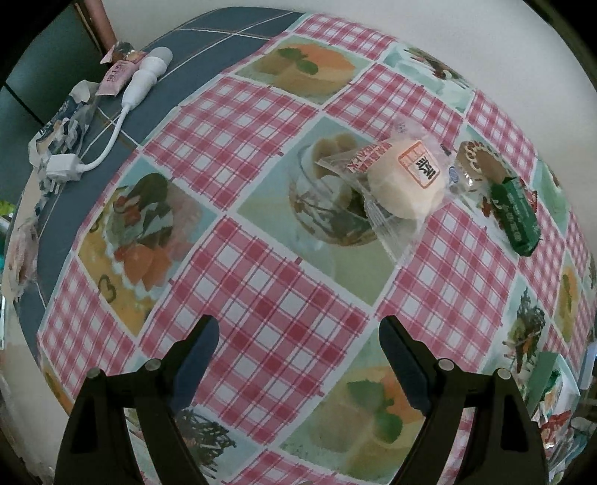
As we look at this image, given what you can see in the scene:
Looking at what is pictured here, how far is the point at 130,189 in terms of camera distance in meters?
0.161

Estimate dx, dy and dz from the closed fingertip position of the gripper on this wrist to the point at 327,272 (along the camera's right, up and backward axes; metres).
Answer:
(0.020, 0.024, -0.021)

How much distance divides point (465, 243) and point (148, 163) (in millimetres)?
291

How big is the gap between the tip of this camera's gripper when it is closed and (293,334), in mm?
20

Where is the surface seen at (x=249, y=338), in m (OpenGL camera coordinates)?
(-0.031, -0.054, -0.141)

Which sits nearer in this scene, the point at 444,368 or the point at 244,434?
the point at 444,368

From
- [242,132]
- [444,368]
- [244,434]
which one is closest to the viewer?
[444,368]

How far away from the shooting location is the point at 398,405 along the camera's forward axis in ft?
0.434

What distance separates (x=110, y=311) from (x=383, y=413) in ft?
0.756

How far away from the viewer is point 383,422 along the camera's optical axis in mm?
129

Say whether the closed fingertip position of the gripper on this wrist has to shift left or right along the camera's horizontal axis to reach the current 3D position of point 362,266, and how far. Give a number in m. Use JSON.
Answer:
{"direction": "right", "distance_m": 0.045}

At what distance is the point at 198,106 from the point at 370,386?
0.288 metres

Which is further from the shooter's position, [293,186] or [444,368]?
[293,186]

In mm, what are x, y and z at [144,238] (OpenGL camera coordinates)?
(-121, 14, -153)

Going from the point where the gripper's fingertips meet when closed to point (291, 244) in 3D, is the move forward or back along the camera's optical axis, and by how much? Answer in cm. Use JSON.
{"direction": "forward", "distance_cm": 2.4}

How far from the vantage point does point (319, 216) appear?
15.9cm

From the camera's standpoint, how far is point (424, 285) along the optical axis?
0.494ft

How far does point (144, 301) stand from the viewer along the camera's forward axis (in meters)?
0.144

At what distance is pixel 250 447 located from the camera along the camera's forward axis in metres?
0.124

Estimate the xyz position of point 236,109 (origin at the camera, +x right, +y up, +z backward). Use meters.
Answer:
(-0.058, 0.138, -0.178)

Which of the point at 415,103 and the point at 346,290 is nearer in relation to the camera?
the point at 346,290

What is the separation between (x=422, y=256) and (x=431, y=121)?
0.152m

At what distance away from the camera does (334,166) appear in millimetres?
163

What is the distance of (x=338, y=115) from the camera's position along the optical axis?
17.7cm

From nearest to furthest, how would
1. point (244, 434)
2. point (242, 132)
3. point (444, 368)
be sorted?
point (444, 368), point (244, 434), point (242, 132)

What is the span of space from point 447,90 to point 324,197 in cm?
22.9

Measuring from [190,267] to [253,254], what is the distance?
4.7cm
